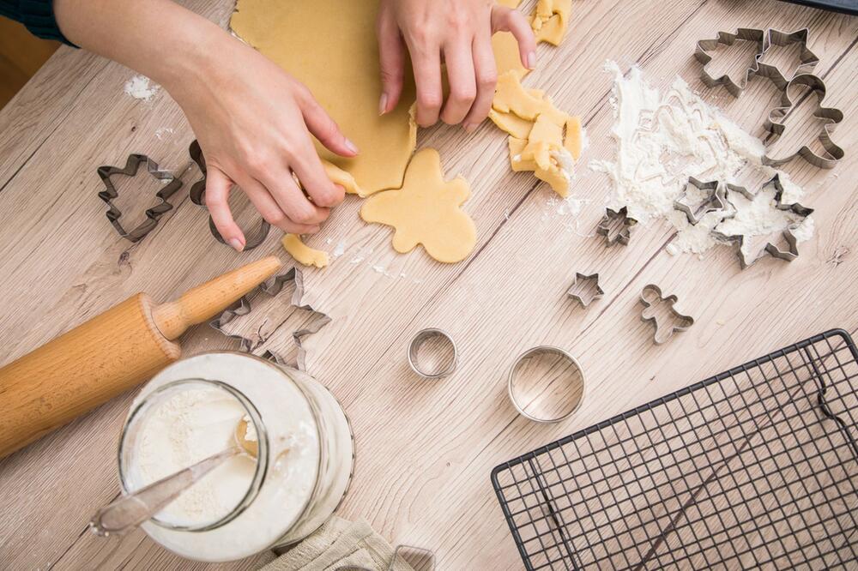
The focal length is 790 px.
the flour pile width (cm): 11
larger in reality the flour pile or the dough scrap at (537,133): flour pile
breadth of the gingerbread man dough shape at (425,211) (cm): 8
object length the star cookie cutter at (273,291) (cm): 10
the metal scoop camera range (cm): 45
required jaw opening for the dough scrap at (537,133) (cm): 6
